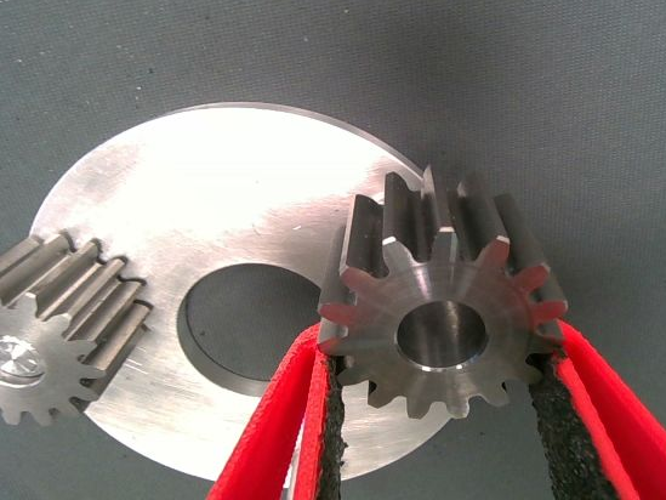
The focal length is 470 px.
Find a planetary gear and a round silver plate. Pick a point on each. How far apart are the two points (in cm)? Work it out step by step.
Planetary gear: at (443, 299), depth ≈ 7.5 cm
Round silver plate: at (206, 189), depth ≈ 12.0 cm
Offset in the image plane ≈ 5.9 cm
Depth offset = 12.0 - 7.5 = 4.5 cm
Straight-line distance = √(offset in the image plane² + depth offset²) = √(5.9² + 4.5²) = 7.4 cm
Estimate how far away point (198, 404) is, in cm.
15.0
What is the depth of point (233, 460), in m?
0.064
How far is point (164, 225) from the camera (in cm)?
12.4
